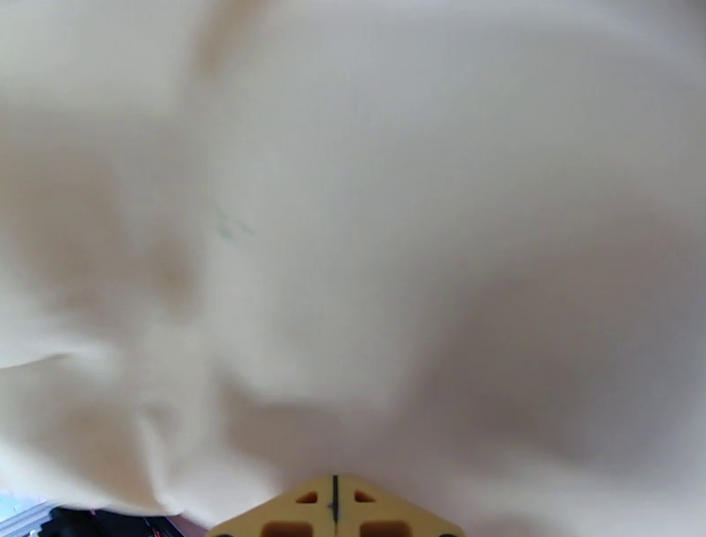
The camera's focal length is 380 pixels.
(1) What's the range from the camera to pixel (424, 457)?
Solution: Pixel (424, 457) sits about 9.1 centimetres away.
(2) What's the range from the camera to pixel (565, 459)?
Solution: Pixel (565, 459) sits about 7.2 centimetres away.
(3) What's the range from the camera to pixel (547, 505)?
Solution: Pixel (547, 505) sits about 7.5 centimetres away.
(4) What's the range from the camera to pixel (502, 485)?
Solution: Pixel (502, 485) sits about 8.2 centimetres away.
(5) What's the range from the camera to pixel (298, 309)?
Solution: Pixel (298, 309) sits about 9.9 centimetres away.
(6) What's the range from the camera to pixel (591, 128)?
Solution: Pixel (591, 128) sits about 6.1 centimetres away.
